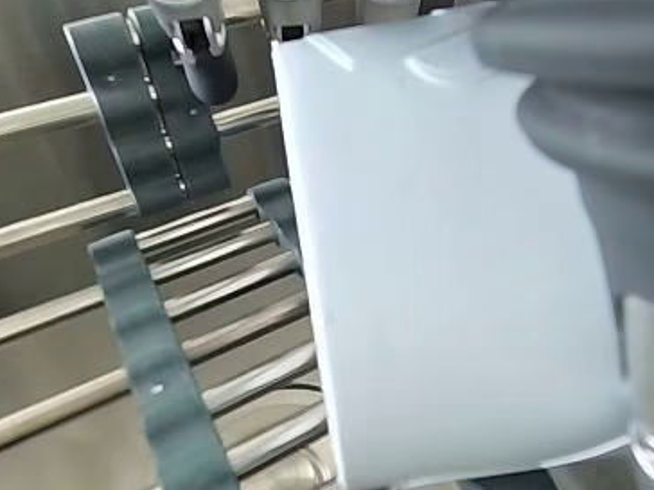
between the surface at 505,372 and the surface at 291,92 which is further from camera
The surface at 291,92.

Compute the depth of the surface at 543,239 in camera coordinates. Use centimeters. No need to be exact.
Approximately 8 centimeters.

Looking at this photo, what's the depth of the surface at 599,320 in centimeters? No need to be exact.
Approximately 8 centimeters.

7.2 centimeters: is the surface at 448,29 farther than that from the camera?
Yes.

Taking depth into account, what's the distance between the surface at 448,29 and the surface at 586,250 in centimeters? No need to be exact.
Approximately 5 centimeters.

